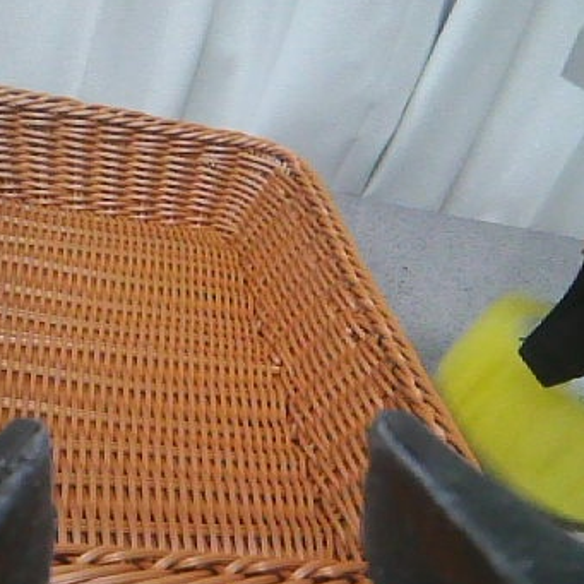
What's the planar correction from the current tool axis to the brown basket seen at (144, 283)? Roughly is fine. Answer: The in-plane displacement from the gripper axis to the brown basket seen at (144, 283) amounts to 0.03 m left and 0.09 m down.
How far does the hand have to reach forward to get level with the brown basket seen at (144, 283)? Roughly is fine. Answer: The brown basket seen at (144, 283) is 0.33 m ahead.
